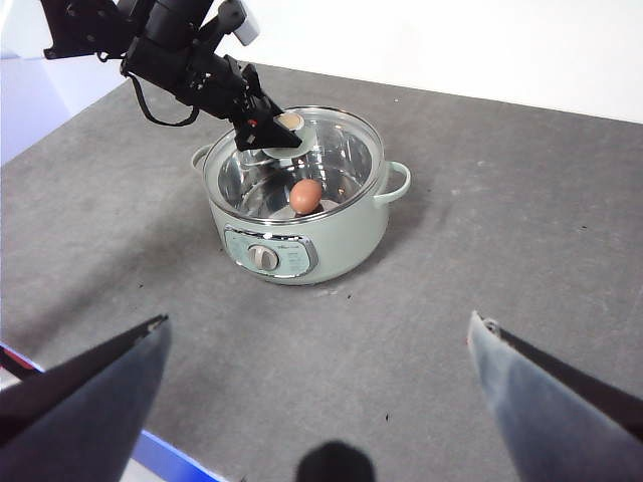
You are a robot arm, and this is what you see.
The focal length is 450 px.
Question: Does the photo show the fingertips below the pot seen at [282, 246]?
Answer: yes

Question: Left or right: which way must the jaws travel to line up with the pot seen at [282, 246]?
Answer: left

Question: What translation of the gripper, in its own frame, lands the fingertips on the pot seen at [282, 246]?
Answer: left 0.054 m / down 0.128 m / forward 0.378 m

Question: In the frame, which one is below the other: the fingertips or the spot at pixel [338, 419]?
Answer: the spot at pixel [338, 419]

